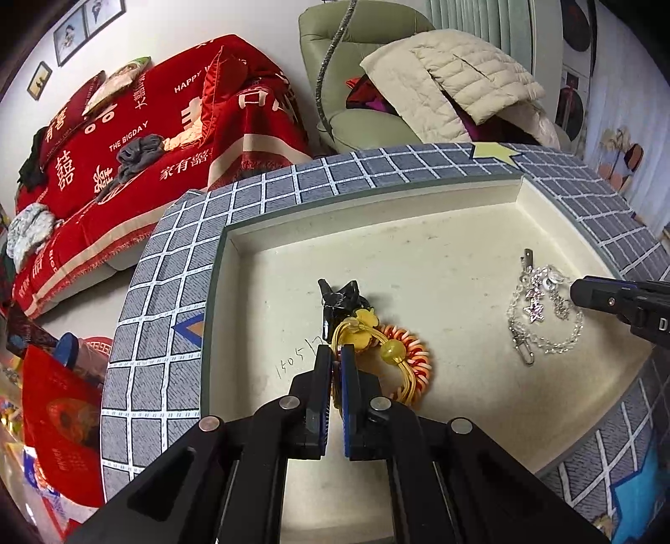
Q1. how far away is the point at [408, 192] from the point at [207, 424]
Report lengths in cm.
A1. 20.5 centimeters

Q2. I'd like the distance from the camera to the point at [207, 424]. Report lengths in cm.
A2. 6.5 centimeters

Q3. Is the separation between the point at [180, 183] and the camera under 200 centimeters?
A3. yes

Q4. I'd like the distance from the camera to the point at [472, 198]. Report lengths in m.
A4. 0.211 meters

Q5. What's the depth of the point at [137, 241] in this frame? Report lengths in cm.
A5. 80.0 centimeters

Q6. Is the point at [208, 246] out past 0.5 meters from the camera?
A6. no

